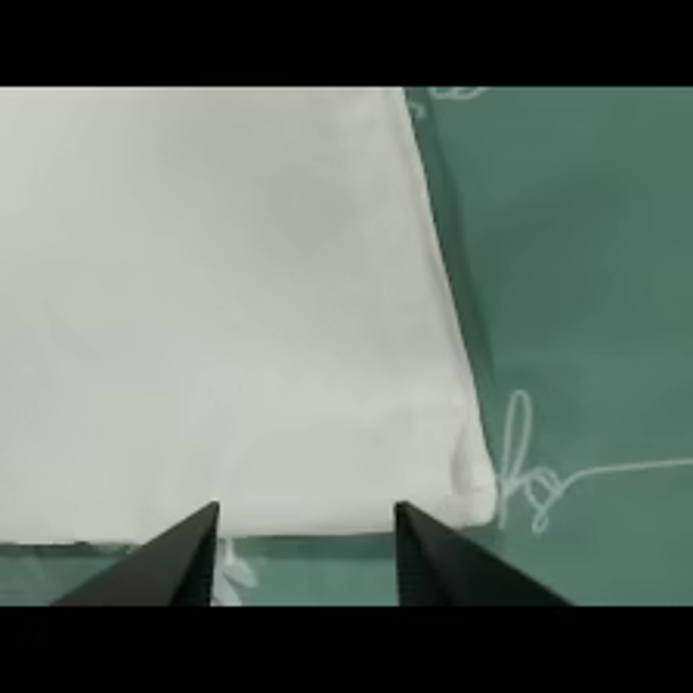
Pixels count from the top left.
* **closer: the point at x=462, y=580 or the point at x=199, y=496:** point at x=462, y=580
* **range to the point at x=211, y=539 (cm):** 18.0
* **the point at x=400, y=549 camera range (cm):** 18.8
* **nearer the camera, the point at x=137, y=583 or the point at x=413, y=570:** point at x=137, y=583
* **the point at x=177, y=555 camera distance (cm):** 15.5
